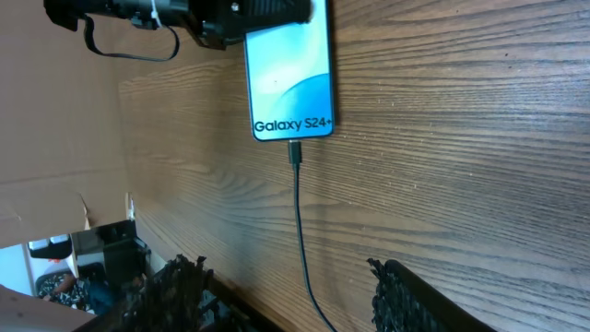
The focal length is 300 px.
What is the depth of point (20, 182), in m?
0.658
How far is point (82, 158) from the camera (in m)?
0.738
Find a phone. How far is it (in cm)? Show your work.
Position in the image: (288, 49)
Opposite edges: (286, 25), (293, 138)
Span in the image = √((293 - 286)² + (138 - 25)²) = 113 px
Actual span ≈ 10.0 cm
Distance = focal length × actual span / span in the image = 300 × 10.0 / 113 = 26.5 cm
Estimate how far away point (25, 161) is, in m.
0.661
